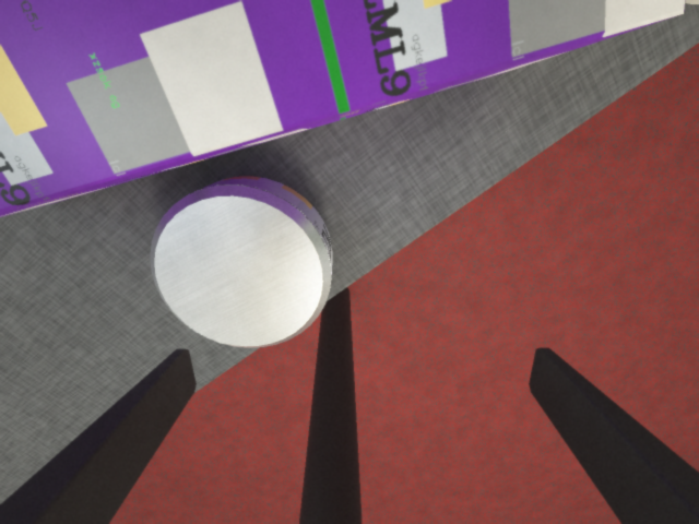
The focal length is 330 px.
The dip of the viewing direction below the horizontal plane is 67 deg.
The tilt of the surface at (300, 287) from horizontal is 0 deg.
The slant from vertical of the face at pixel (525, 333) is 90 deg.
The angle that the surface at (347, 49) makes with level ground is 0 deg.
